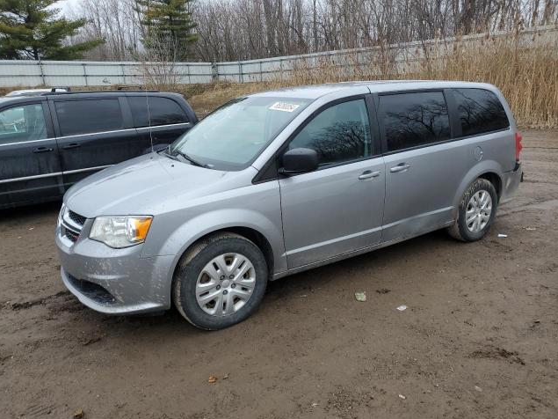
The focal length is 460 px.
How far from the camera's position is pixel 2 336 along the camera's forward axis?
11.5 ft

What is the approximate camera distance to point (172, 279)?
328cm

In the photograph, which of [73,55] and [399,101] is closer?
[399,101]

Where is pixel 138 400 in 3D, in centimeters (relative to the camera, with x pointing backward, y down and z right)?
(-277, 116, -85)

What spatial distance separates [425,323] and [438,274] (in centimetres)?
99

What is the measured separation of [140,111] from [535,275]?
5918 mm

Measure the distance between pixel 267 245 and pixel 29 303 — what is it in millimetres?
2227

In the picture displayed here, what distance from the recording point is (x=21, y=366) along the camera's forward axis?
3132 mm

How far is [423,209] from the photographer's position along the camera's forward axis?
4.53 metres

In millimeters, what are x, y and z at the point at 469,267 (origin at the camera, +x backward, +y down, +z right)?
(-4513, 571, 1891)

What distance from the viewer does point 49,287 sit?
4.34m

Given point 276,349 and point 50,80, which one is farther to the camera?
point 50,80

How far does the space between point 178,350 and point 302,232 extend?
4.34 feet

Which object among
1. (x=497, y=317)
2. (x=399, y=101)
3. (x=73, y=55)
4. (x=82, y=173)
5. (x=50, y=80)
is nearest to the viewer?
(x=497, y=317)

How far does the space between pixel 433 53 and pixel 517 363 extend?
498 inches

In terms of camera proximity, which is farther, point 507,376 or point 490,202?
point 490,202

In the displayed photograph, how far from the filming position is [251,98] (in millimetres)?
4608

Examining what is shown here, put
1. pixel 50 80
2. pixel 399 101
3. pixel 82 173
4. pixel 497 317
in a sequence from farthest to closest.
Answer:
1. pixel 50 80
2. pixel 82 173
3. pixel 399 101
4. pixel 497 317

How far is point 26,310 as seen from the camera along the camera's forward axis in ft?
12.8

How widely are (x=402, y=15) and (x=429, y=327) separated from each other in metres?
23.3

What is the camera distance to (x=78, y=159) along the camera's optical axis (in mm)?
6633

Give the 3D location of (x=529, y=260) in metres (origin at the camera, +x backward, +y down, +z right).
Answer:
(-4.62, 0.51, 2.54)

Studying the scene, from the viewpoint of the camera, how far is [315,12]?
35402mm
